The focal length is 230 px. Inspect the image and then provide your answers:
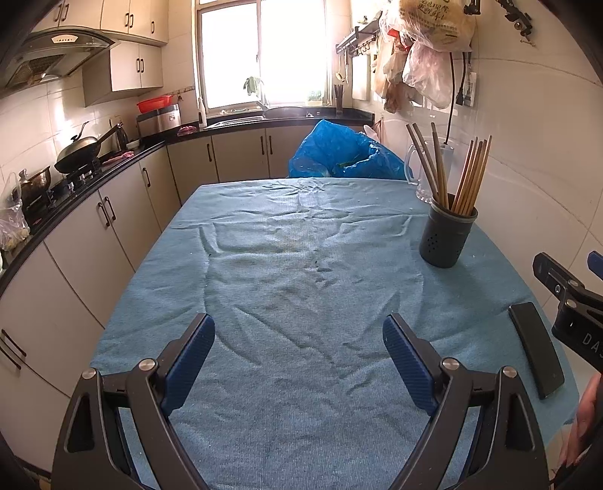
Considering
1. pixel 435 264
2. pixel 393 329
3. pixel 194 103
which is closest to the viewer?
pixel 393 329

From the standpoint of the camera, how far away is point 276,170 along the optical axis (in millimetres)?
1500

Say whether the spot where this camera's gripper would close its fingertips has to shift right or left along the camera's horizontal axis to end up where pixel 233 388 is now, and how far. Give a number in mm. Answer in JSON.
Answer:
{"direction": "left", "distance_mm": 65}

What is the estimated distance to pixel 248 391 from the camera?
19.3cm

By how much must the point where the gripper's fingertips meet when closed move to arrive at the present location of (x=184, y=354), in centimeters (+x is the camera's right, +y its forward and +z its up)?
(-4.5, -5.4, -0.5)

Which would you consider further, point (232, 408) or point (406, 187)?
point (406, 187)

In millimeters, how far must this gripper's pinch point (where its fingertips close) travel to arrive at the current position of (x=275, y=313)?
149

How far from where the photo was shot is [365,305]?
0.912 feet

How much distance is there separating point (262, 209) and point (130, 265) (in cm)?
99.3

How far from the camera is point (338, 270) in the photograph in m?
0.330

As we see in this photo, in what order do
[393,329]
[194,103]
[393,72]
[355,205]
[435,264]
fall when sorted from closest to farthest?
[393,329] → [435,264] → [355,205] → [393,72] → [194,103]

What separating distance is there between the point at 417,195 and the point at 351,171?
0.214 meters

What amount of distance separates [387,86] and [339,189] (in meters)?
0.727

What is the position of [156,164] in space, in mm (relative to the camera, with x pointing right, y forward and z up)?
(-927, 1223, 570)

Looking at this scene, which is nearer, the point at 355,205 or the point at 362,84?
the point at 355,205

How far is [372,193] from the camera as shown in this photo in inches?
21.12

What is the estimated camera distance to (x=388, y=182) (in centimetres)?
59.9

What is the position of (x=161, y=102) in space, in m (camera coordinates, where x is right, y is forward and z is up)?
(-1.122, 1.336, 1.216)

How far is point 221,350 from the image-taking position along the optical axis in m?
0.229

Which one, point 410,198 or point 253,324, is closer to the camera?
point 253,324

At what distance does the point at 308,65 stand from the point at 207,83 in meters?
0.913

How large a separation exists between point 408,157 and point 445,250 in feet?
0.993

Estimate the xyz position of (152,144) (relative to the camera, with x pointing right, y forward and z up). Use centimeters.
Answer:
(-102.9, 124.9, 75.7)

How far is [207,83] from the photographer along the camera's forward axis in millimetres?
1557

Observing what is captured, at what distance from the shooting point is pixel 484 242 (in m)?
0.376

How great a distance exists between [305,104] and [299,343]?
2.025m

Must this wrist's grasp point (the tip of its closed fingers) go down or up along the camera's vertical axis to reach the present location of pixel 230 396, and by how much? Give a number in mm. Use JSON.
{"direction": "down", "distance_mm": 105}
